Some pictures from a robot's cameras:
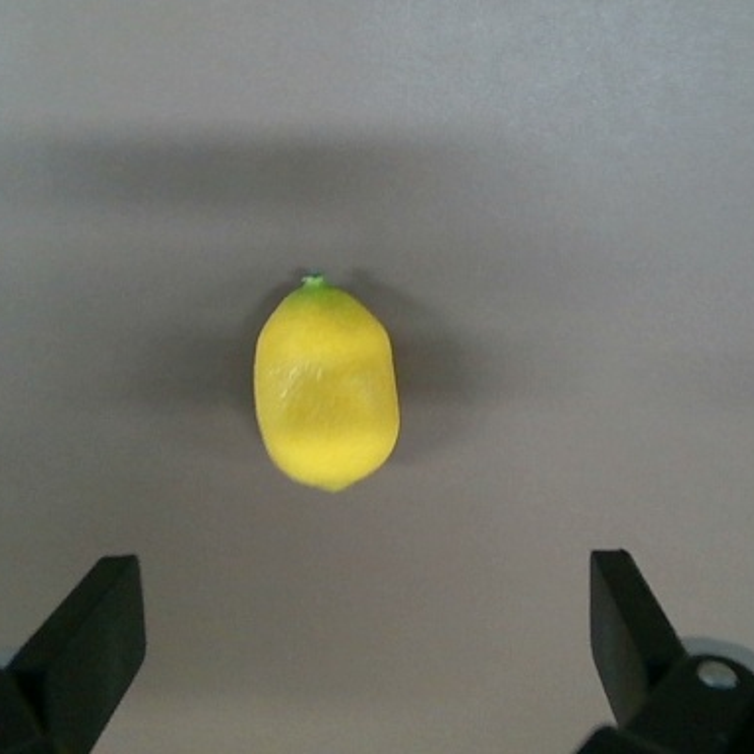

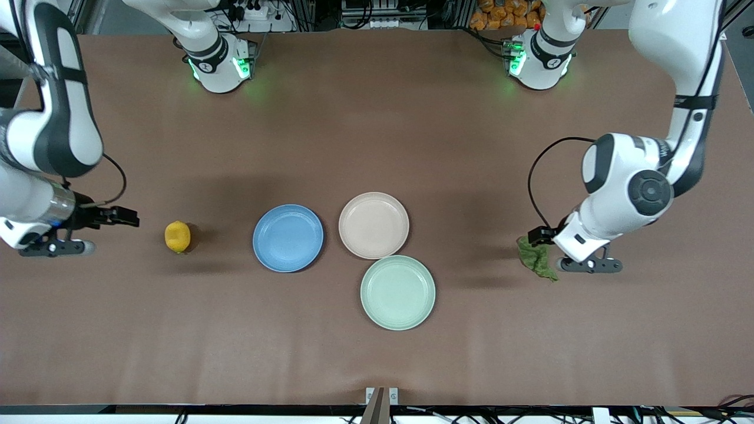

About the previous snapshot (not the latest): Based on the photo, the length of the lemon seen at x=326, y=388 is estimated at 9.2 cm.
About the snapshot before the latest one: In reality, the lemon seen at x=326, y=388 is 6.0 cm wide.
